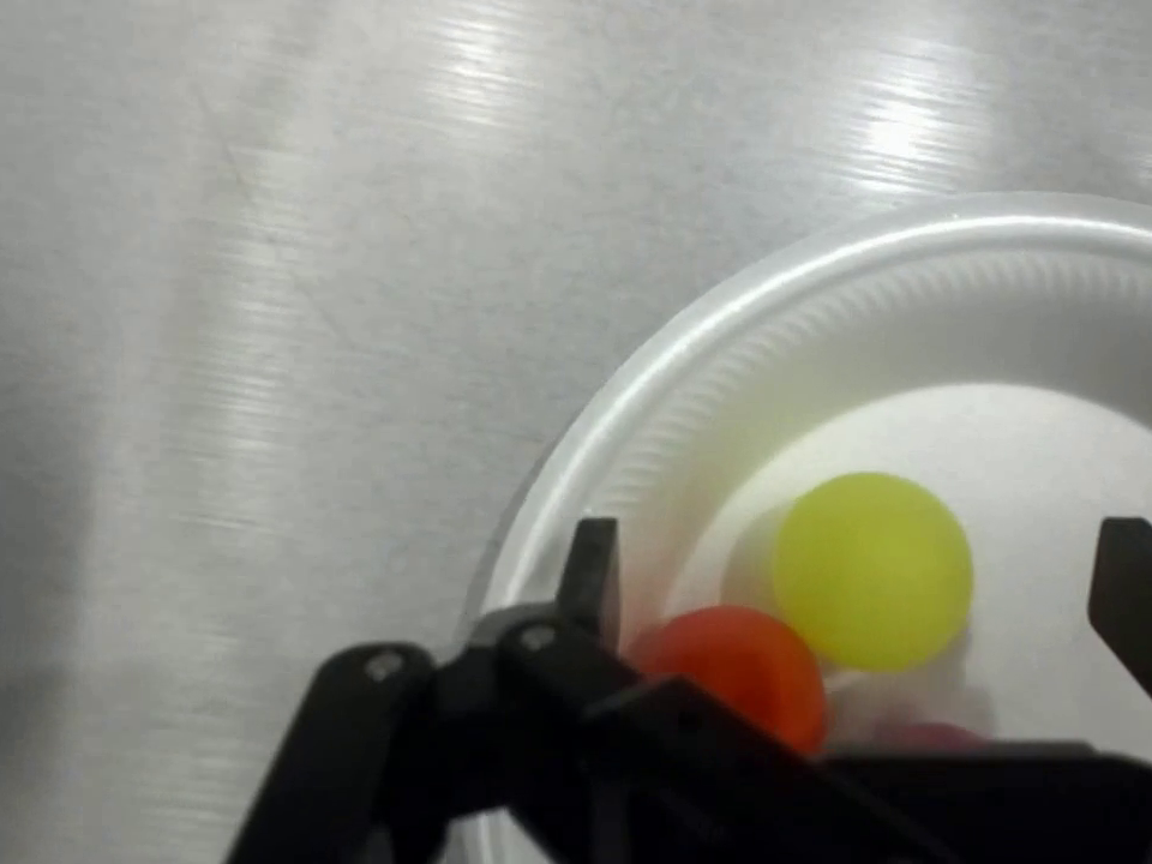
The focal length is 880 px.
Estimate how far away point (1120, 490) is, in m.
0.200
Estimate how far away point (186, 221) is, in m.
0.189
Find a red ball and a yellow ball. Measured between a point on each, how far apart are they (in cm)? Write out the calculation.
Red ball: pixel (750, 672), depth ≈ 16.0 cm
Yellow ball: pixel (871, 570), depth ≈ 16.6 cm
Gap in the image plane ≈ 2.9 cm
Depth gap = 16.6 − 16.0 = 0.6 cm
Straight-line distance = √(gap in the image plane² + depth gap²) = √(2.9² + 0.6²) = 3.0 cm
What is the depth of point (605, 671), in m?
0.107
